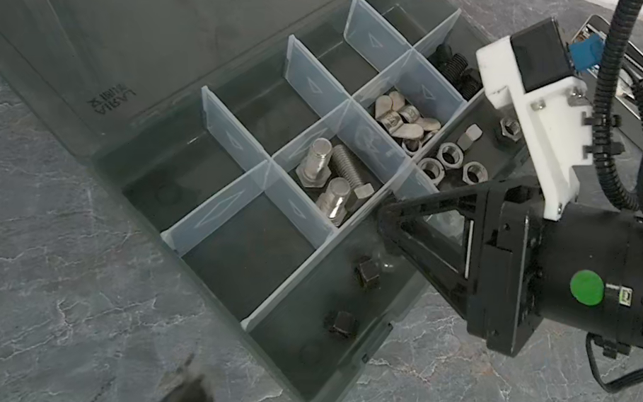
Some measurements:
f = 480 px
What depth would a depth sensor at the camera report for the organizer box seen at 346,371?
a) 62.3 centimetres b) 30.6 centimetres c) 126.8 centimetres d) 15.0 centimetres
b) 30.6 centimetres
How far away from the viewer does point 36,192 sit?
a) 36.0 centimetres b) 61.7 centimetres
a) 36.0 centimetres
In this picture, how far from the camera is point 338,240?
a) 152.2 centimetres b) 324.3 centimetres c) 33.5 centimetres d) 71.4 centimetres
c) 33.5 centimetres
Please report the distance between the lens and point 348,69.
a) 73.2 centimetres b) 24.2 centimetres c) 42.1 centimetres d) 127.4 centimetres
c) 42.1 centimetres
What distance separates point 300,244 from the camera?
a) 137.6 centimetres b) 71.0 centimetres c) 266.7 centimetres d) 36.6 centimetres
d) 36.6 centimetres
